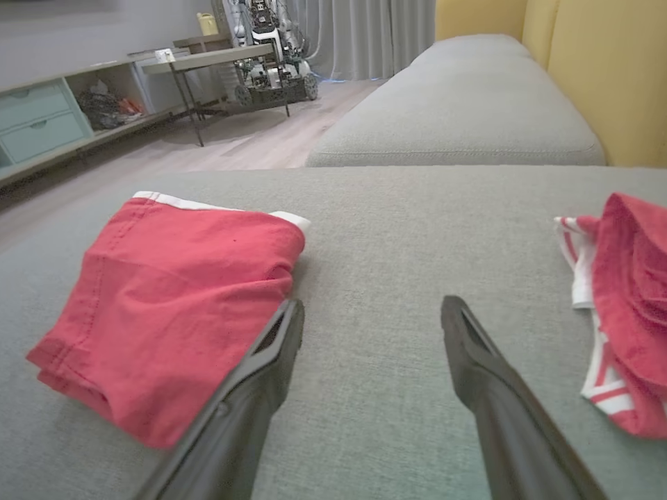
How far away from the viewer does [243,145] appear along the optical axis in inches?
78.12

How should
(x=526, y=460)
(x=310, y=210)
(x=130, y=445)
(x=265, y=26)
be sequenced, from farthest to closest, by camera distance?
1. (x=265, y=26)
2. (x=310, y=210)
3. (x=130, y=445)
4. (x=526, y=460)

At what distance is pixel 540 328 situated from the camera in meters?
0.190

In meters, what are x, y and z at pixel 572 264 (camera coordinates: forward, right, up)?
(0.219, 0.163, -0.010)

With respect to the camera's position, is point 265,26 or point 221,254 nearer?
point 221,254

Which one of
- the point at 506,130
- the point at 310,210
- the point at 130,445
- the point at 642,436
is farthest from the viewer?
the point at 506,130

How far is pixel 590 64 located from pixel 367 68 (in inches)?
114.72

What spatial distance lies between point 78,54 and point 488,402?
2.847 metres

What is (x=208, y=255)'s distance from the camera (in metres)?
0.229

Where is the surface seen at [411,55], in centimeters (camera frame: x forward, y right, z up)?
(302.1, 70.6, 176.1)

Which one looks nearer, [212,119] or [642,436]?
[642,436]

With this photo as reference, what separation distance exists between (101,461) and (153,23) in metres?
3.156

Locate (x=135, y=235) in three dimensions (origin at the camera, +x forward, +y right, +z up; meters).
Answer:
(0.256, -0.140, 0.011)

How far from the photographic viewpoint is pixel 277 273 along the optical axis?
23.0 centimetres

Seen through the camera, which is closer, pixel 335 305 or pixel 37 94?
pixel 335 305

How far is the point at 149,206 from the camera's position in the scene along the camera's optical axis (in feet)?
0.888

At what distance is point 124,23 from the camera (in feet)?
7.731

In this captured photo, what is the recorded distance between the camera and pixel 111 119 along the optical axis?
2.096m

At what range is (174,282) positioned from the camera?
221 mm

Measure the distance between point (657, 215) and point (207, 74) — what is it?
317.8cm

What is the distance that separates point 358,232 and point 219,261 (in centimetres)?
12.6

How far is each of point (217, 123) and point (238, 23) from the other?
0.779 m

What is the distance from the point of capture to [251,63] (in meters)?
2.635
